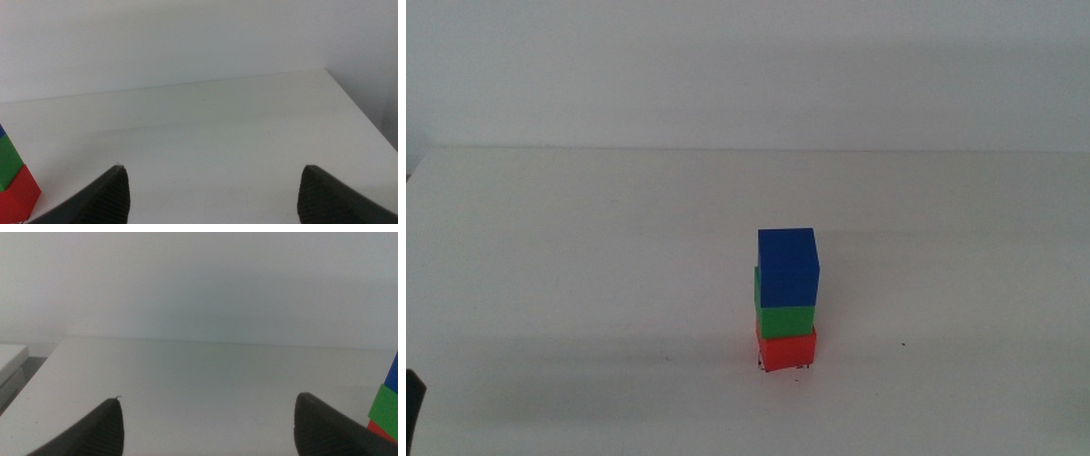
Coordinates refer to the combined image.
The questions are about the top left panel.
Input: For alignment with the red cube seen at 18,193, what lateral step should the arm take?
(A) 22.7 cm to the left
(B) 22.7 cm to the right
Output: (A) 22.7 cm to the left
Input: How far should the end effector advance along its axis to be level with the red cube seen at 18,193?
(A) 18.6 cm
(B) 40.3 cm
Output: (A) 18.6 cm
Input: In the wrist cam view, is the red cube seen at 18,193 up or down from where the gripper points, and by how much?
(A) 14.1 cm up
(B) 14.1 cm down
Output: (B) 14.1 cm down
